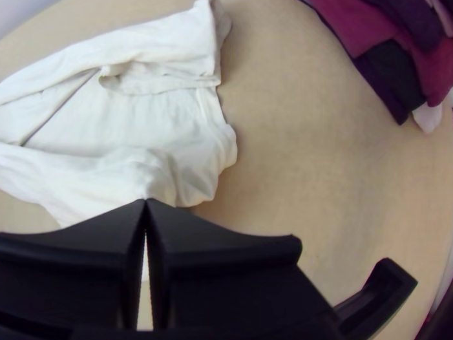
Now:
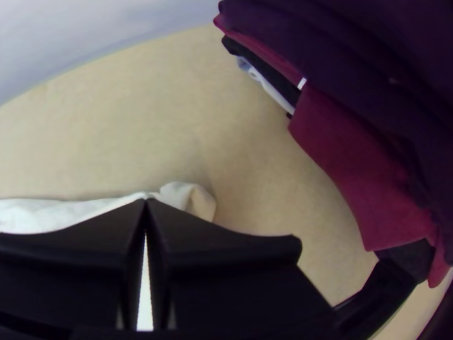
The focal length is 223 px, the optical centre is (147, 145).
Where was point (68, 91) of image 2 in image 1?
out of view
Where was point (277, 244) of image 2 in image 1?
on the gripper
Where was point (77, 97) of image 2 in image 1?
out of view
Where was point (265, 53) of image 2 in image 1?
out of view
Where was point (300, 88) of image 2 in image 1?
out of view
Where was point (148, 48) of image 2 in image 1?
out of view
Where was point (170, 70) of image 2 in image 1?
out of view
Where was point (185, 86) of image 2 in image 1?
out of view
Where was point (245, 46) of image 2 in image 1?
out of view
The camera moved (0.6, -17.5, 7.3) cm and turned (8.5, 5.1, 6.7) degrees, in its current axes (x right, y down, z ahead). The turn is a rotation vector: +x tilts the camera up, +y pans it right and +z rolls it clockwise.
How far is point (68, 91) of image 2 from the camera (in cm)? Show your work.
In image 1: out of view, so can't triangulate
Depth by eye: about 29.6 cm
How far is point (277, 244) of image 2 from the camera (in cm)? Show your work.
In image 1: it moves with the camera, so can't triangulate
Depth by eye: about 3.8 cm
